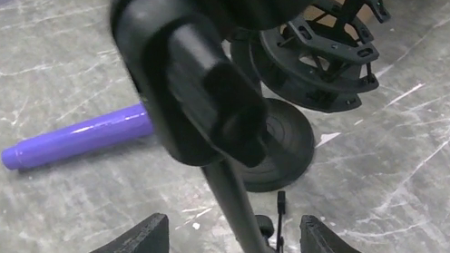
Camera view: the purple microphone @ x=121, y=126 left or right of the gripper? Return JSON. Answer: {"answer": "left"}
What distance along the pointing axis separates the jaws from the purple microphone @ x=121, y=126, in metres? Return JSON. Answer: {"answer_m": 0.229}
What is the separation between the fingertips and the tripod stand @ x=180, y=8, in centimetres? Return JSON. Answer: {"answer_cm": 9.7}
